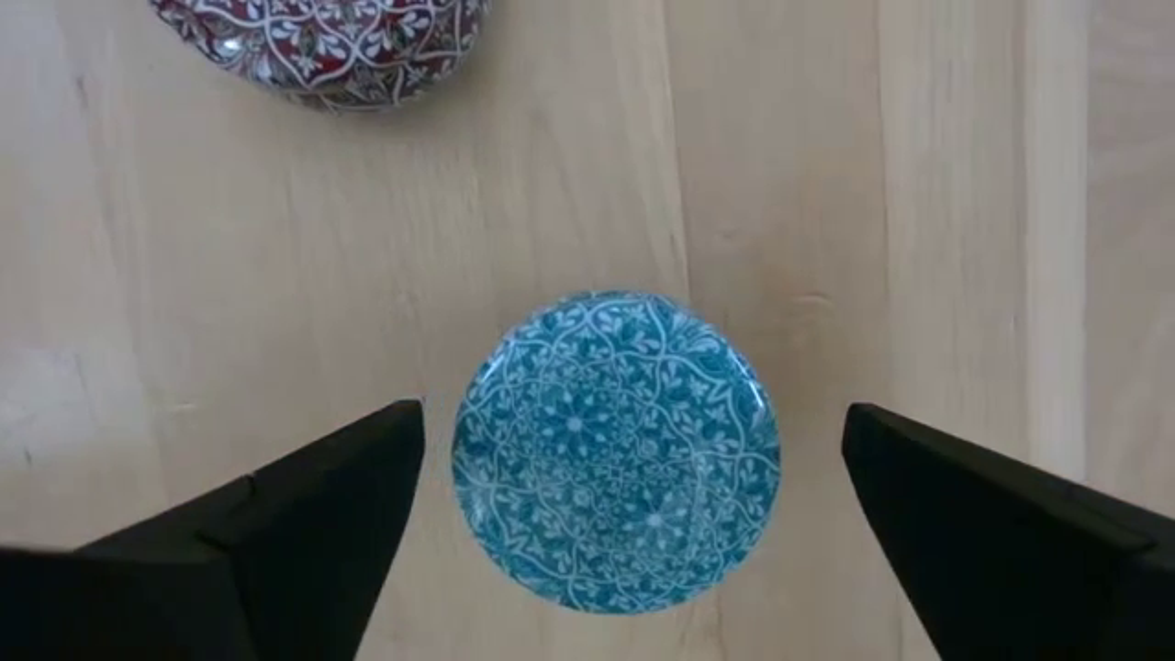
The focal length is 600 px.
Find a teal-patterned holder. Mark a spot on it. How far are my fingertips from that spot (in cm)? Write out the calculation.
Where the fingertips would meet: at (643, 429), depth ≈ 10.9 cm
Teal-patterned holder: at (615, 450), depth ≈ 10.5 cm
Ahead = object depth - fingertip depth = 10.5 - 10.9 = -0.4 cm
Right of the fingertips ≈ -0.5 cm
Down from the fingertips ≈ 0.3 cm
Distance = √(ahead² + right² + down²) = √((-0.4)² + (-0.5)² + 0.3²) = 0.7 cm
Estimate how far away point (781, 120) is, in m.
0.138
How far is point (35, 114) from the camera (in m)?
0.141
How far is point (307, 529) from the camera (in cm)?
7.0
